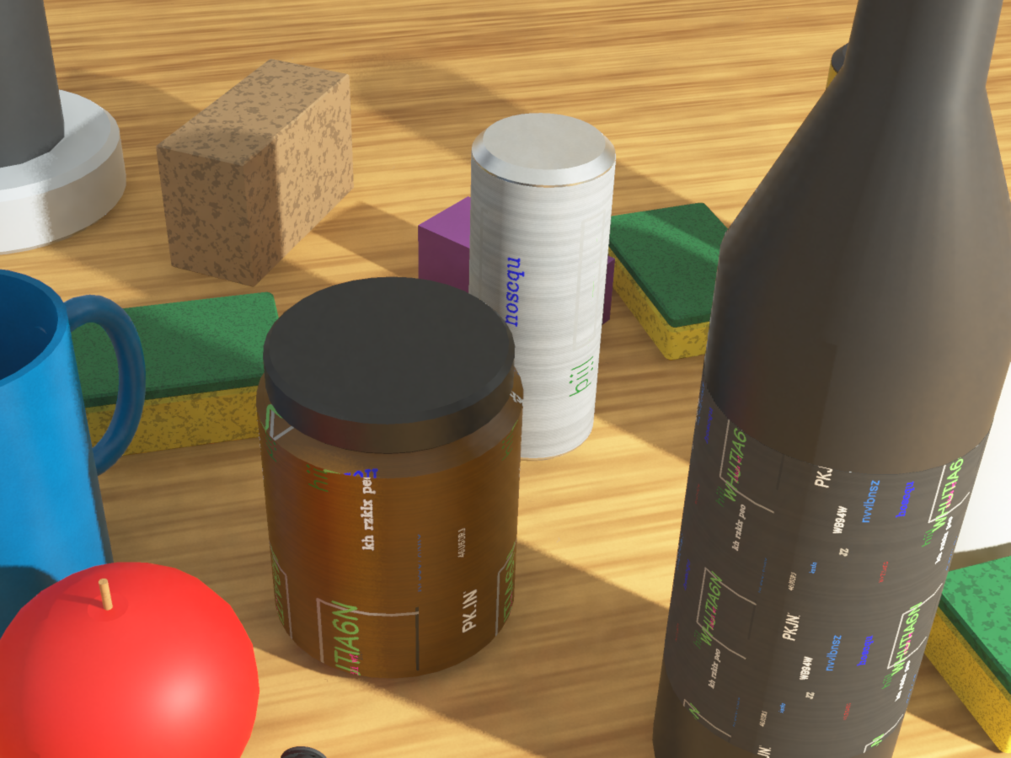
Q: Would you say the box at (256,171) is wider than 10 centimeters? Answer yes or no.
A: no
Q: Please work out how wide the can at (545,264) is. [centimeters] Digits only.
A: 5.1
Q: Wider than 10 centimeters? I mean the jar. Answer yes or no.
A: no
